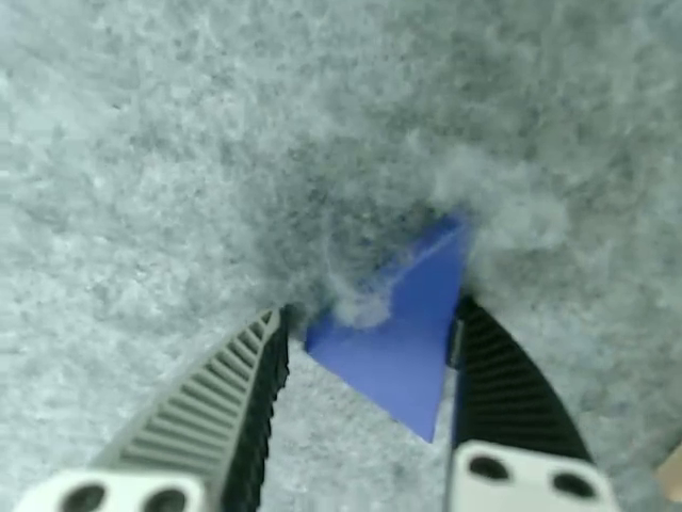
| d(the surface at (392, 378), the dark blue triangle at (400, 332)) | 0.014 meters. |
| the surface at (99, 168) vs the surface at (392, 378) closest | The surface at (99, 168). |
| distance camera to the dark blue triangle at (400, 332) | 0.120 meters. |
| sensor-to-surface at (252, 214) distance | 0.111 meters. |
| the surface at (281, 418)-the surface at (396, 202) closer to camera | The surface at (396, 202). |
